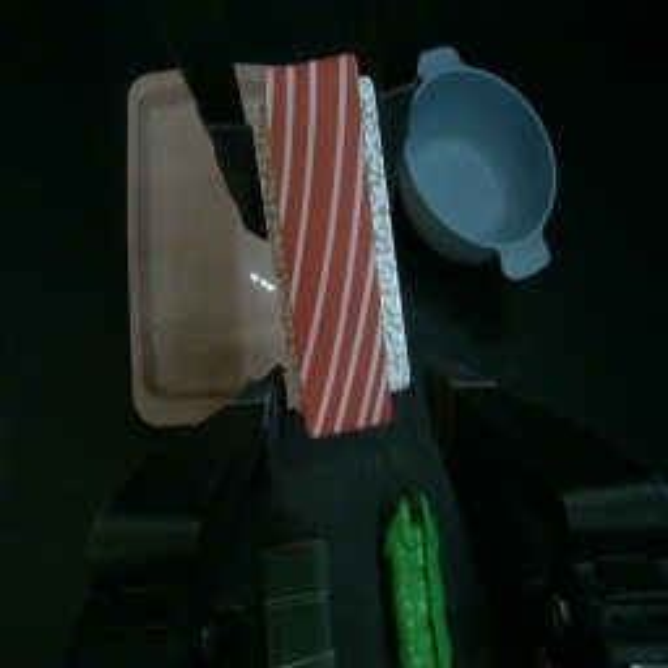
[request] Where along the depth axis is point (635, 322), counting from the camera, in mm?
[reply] 359 millimeters.
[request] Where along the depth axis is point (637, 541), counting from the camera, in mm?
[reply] 72 millimeters.
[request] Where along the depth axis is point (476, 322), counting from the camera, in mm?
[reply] 340 millimeters.
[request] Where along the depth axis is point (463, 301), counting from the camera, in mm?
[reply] 344 millimeters.
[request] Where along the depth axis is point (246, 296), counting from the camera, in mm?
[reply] 313 millimeters.
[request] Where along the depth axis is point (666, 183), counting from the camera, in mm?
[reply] 416 millimeters.
